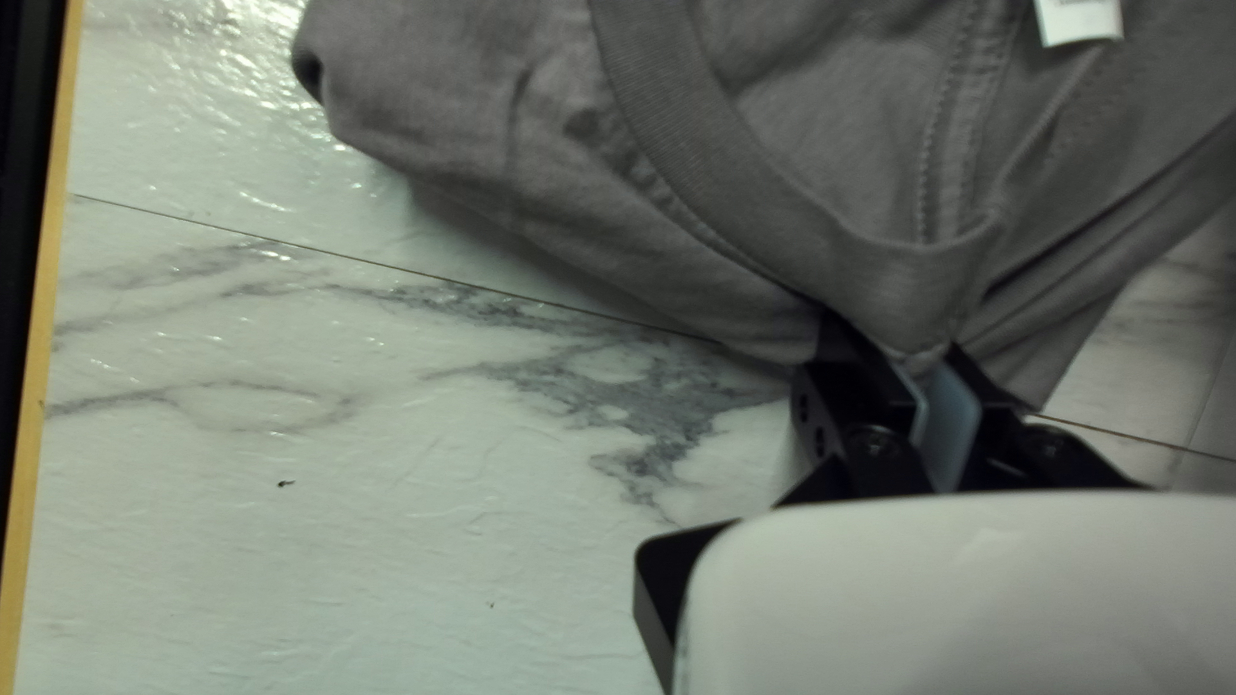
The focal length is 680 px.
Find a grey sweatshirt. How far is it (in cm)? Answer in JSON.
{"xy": [783, 157], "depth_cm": 14.5}
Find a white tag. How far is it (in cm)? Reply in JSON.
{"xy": [1070, 27], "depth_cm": 14.2}
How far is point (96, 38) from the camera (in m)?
0.161
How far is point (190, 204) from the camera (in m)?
0.168
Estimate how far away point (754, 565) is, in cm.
7.4
